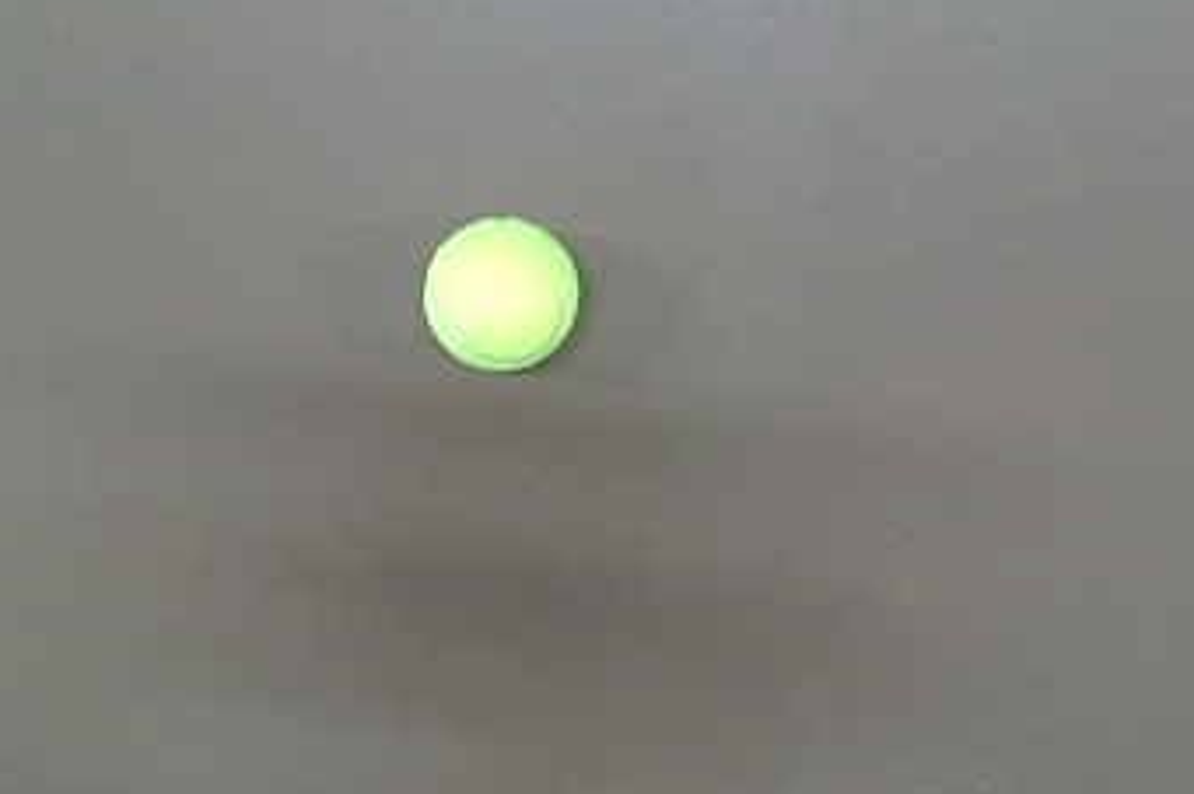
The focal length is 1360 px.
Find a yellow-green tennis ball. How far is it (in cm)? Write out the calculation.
Location: (502, 278)
Edges: (425, 293), (579, 293)
Span in the image = 579 − 425 = 154 px
Physical span ≈ 6.5 cm
Depth = focal length × physical span / span in the image = 1360 × 6.5 / 154 = 57.4 cm
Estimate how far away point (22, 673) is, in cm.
65.5
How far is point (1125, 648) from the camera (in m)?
0.63
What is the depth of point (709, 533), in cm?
63.0
